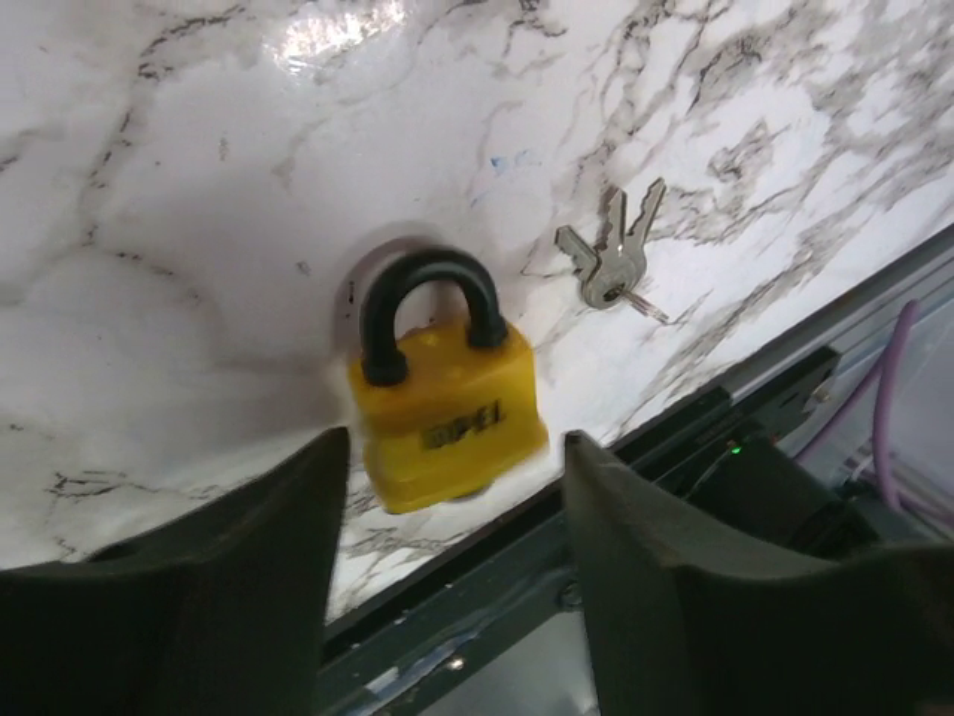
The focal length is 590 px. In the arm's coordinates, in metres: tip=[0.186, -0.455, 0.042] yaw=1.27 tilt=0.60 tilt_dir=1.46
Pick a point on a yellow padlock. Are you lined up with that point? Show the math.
Yellow padlock: pixel (444, 394)
Spot straight below the gripper: (456, 438)
Error right in the picture ~ -0.002 m
Error up in the picture ~ 0.017 m
Picture right, in the arm's axes = (cos(yaw), sin(yaw)) = (cos(1.27), sin(1.27)) = (0.296, 0.955)
Picture up, in the arm's axes = (-sin(yaw), cos(yaw)) = (-0.955, 0.296)
Move = error right * picture right + error up * picture up = -0.002 * (0.296, 0.955) + 0.017 * (-0.955, 0.296) = (-0.017, 0.003) m
Target = tip + move = (0.186, -0.455) + (-0.017, 0.003) = (0.169, -0.452) m
Distance to move = sqrt((-0.017)**2 + 0.003**2) = 0.017 m
Lined up (within 0.02 m)? 0.017 < 0.02, so yes
